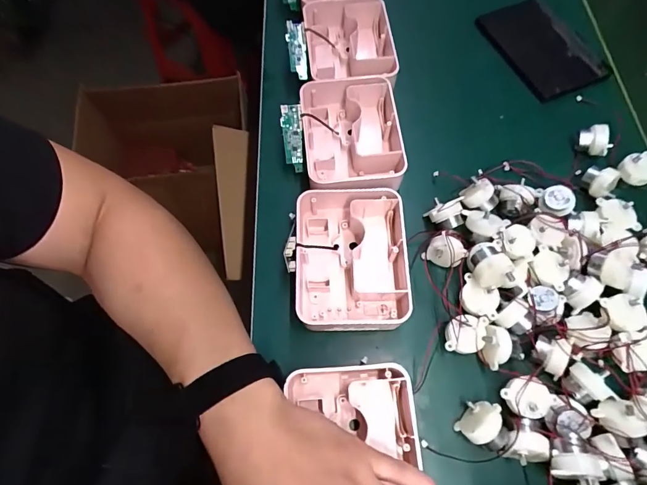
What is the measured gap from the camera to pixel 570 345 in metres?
0.323

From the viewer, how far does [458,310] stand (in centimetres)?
33.6

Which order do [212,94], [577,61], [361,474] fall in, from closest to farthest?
[361,474]
[577,61]
[212,94]

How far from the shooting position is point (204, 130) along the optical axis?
1012mm

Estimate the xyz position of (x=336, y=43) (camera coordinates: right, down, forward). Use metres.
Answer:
(0.016, -0.251, 0.491)

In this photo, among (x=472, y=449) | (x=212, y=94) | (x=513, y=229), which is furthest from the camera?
(x=212, y=94)

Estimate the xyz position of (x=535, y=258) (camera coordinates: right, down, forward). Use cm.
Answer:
(19.5, 1.4, 35.8)

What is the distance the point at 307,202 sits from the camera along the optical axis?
15.18 inches

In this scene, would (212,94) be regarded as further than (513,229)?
Yes

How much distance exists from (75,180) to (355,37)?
13.40 inches

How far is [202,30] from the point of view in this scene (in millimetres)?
997

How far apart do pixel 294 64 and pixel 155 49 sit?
96.4 centimetres

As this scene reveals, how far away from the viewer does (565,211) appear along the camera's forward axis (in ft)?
1.242

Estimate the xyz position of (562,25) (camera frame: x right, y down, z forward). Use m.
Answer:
(0.304, -0.276, 0.496)

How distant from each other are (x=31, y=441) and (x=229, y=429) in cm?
23.3

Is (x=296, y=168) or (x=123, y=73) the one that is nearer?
(x=296, y=168)

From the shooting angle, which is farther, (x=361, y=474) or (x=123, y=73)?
(x=123, y=73)

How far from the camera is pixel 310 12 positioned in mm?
471

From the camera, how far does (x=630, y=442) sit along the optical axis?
29.9cm

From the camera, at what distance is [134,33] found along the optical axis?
3.837 ft

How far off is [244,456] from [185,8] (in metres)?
1.019

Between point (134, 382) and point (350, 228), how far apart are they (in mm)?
258

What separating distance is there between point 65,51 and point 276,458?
5.153 feet
